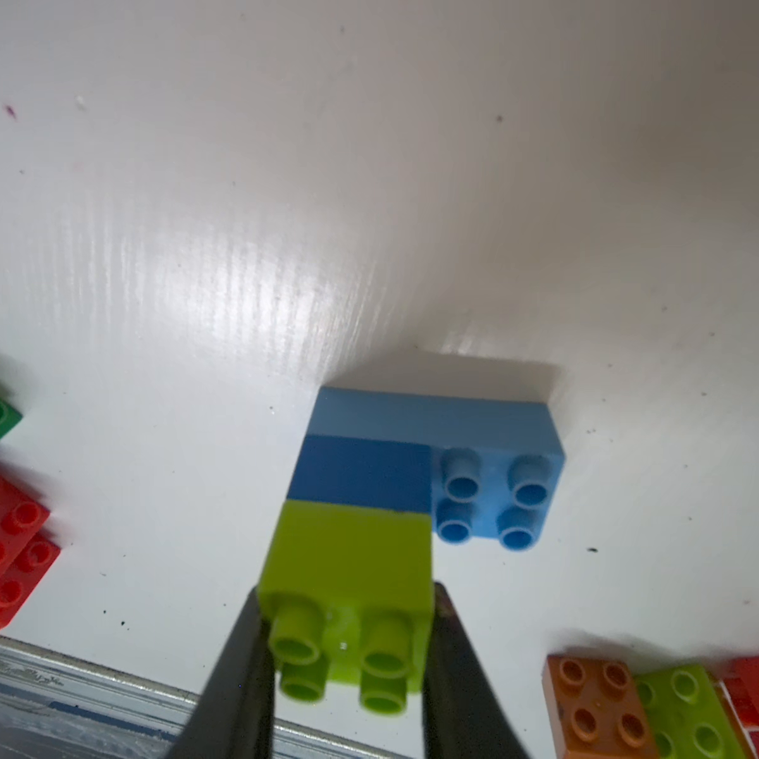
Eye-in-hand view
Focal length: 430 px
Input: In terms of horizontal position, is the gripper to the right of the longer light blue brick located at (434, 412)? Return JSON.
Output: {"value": false}
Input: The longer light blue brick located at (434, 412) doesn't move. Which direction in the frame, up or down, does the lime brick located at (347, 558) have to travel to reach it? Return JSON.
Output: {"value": "up"}
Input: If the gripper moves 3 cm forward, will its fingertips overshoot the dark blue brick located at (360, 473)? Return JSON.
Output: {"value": true}
